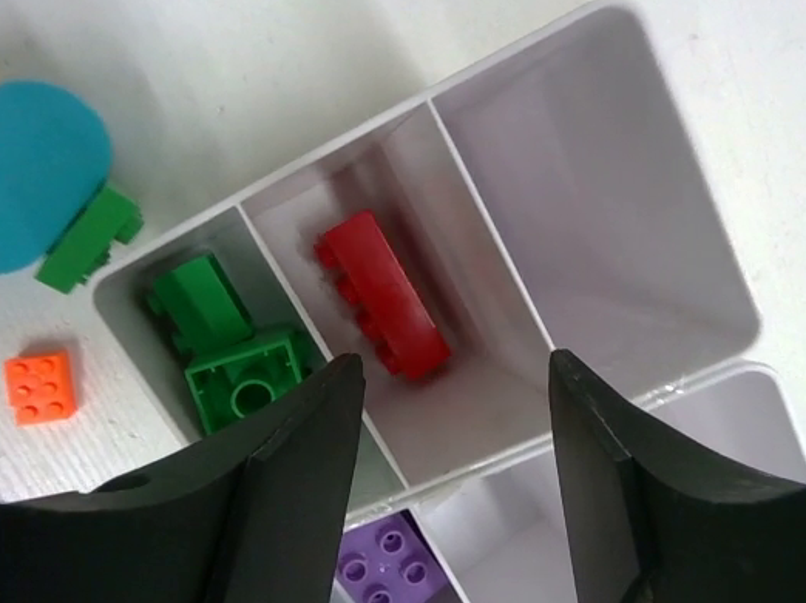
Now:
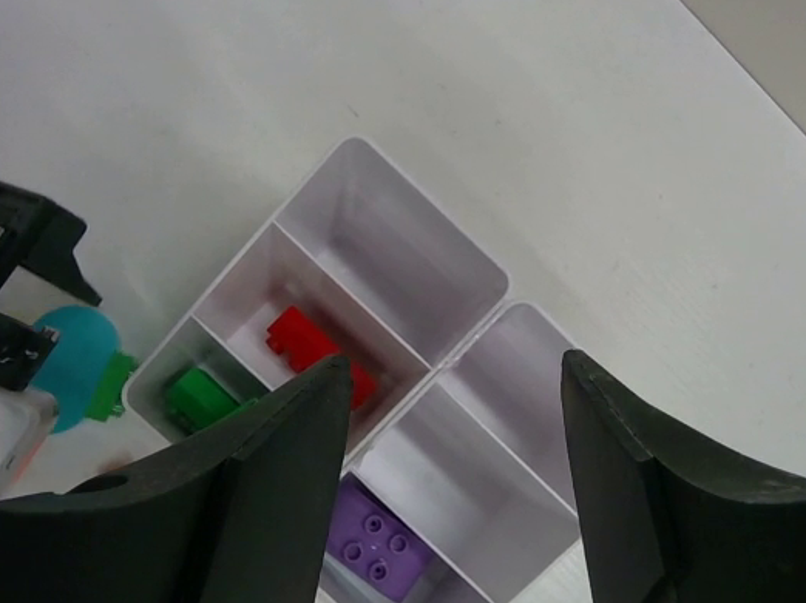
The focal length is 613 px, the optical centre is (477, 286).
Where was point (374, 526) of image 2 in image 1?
[390, 543]
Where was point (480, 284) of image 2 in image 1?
[689, 305]
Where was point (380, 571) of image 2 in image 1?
[380, 600]
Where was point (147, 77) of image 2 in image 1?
out of view
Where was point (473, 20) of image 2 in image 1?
out of view
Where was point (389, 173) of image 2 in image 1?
[651, 92]
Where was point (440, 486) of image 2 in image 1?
[470, 487]
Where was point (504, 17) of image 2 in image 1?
out of view
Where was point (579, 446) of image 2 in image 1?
on the gripper
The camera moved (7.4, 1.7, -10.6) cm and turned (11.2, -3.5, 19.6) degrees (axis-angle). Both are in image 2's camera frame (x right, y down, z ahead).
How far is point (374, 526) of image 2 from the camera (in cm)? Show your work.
Match in image 1: (390, 543)
Lens distortion: small
Corrected for the turn = (390, 543) rotated by (-11.2, 3.5, -19.6) degrees = (543, 706)
Disparity in y = 706 - 526 = 180 px
Pixels from centre = 706 - 286 = 420 px
Depth = (focal length * move down - pixels from centre * move ahead) / disparity = (613 * 1.7 - 420 * (-10.6)) / 180 = (1042.1 - (-4452)) / 180 = 5494.1 / 180 = 30.5 cm
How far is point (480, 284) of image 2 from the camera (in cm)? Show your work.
Match in image 1: (689, 305)
Lens distortion: small
Corrected for the turn = (689, 305) rotated by (-11.2, 3.5, -19.6) degrees = (749, 344)
Disparity in x = 749 - 480 = 269 px
Pixels from centre = 749 - 477 = 272 px
Depth = (focal length * move right - pixels from centre * move ahead) / disparity = (613 * 7.4 - 272 * (-10.6)) / 269 = (4536.2 - (-2883.2)) / 269 = 7419.4 / 269 = 27.6 cm
